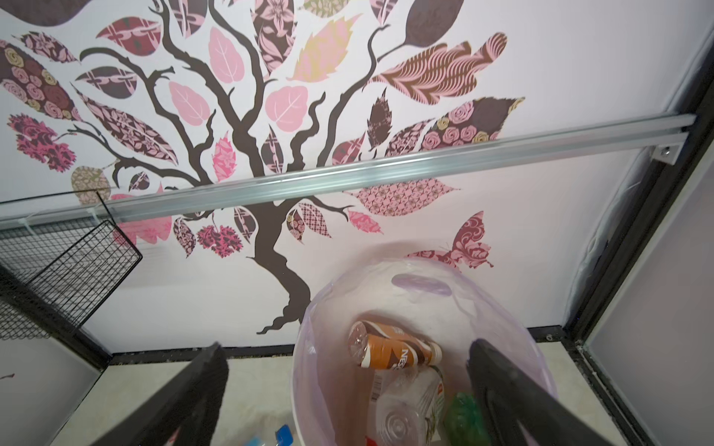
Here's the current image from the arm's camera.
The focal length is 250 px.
Should you shift left or right to be lined up with the binned brown bottle located at [394, 352]? -> Right.
Distance the end effector must still advance to come level with the binned brown bottle located at [394, 352]? Report lengths in millimeters. A rough figure will do. -> Roughly 173 mm.
